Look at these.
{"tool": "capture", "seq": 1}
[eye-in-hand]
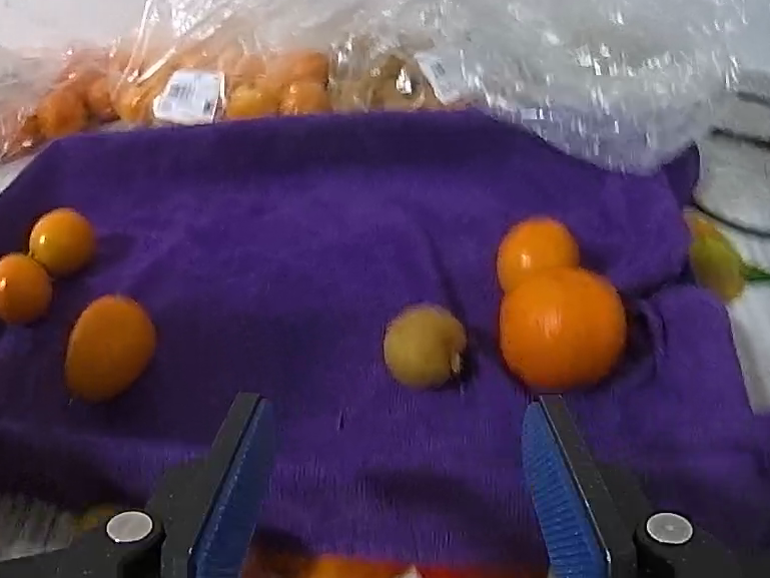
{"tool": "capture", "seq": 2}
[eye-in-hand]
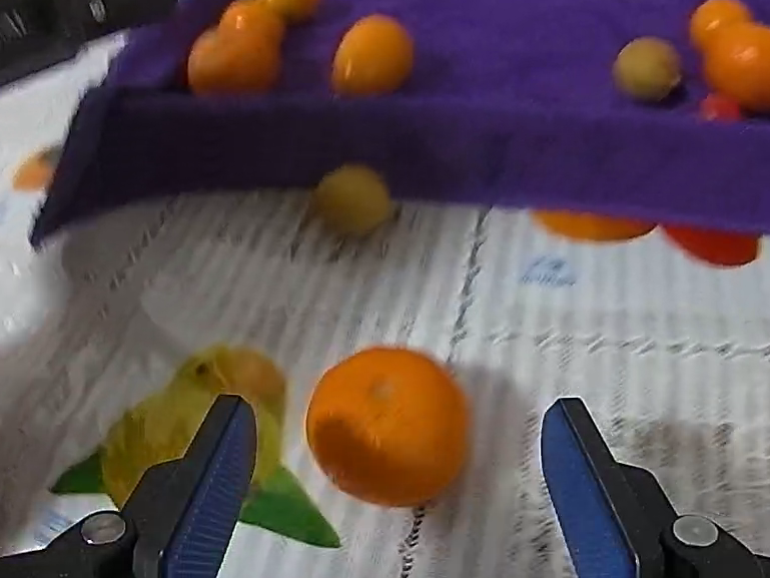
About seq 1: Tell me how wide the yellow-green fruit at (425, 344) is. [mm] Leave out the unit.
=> 27
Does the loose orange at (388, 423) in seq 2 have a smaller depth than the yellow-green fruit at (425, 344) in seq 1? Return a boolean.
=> true
